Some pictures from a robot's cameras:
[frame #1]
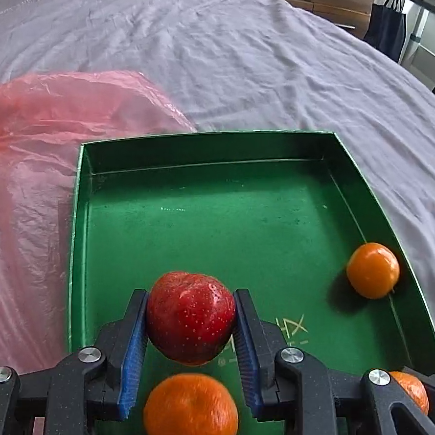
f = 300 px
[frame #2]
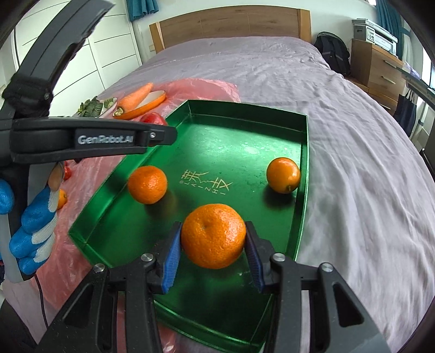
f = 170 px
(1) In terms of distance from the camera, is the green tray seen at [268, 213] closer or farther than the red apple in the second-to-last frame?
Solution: Farther
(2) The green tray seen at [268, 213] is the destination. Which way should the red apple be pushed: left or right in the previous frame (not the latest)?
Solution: Right
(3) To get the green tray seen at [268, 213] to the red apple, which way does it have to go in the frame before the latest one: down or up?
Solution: Down
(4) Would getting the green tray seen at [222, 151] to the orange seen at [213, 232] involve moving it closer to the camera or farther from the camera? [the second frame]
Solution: Closer
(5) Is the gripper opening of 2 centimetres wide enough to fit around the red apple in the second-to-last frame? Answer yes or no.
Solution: No
